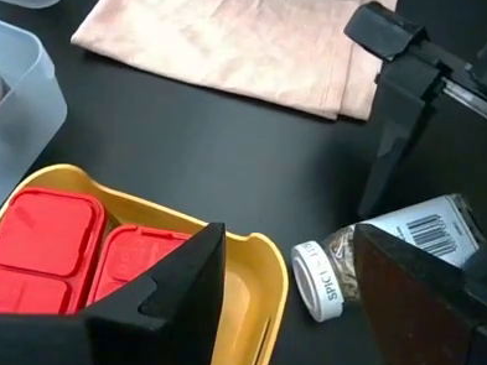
<question>If the robot picked up the white cap near [315, 274] and carried it to the pink cloth near [216, 20], would that object end up farther from the camera or closer to it than where it started? Return JSON.</question>
<answer>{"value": "farther"}</answer>
<question>To reach the white cap near [315, 274], does the pink cloth near [216, 20] need to go left or right, judging by the image? Return JSON.</question>
<answer>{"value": "right"}</answer>
<question>In the image, to move the pink cloth near [216, 20] to the white cap near [315, 274], is the direction down or up? Return JSON.</question>
<answer>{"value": "down"}</answer>
